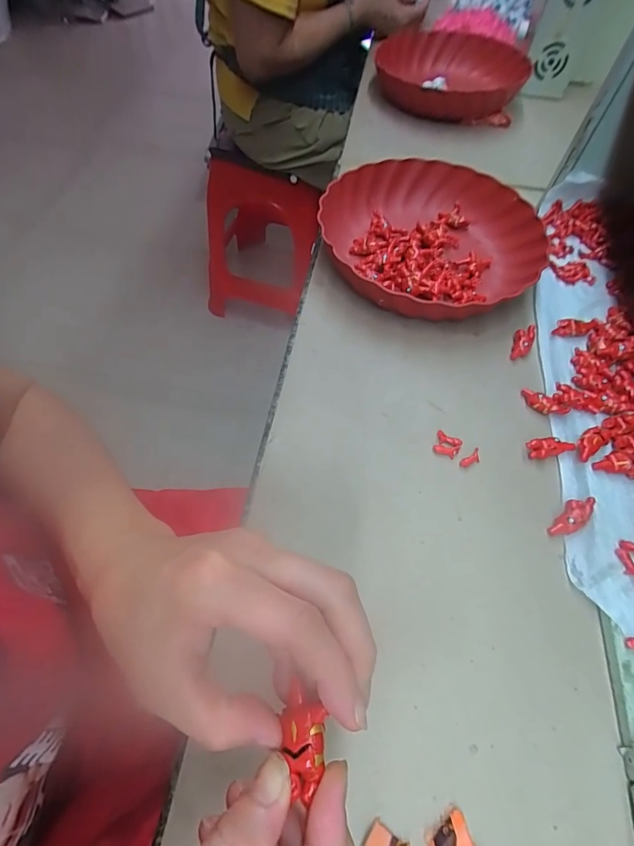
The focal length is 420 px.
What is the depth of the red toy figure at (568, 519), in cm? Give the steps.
Opposite edges: (548, 534), (593, 498)
True span ≈ 4.6 cm
Apparent span = √((593 - 548)² + (534 - 498)²) = 58 px
Depth = focal length · true span / apparent span = 420 · 4.6 / 58 = 33.3 cm
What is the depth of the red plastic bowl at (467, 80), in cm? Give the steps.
Opposite edges: (374, 56), (530, 76)
True span ≈ 25.5 cm
Apparent span = √((530 - 374)² + (76 - 56)²) = 157 px
Depth = focal length · true span / apparent span = 420 · 25.5 / 157 = 68.2 cm
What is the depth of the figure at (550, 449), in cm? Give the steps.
Opposite edges: (526, 451), (574, 443)
True span ≈ 4.3 cm
Apparent span = √((574 - 526)² + (451 - 443)²) = 49 px
Depth = focal length · true span / apparent span = 420 · 4.3 / 49 = 36.9 cm
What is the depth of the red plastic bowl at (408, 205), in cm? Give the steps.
Opposite edges: (322, 239), (546, 239)
True span ≈ 25.3 cm
Apparent span = 546 - 322 = 224 px
Depth = focal length · true span / apparent span = 420 · 25.3 / 224 = 47.4 cm
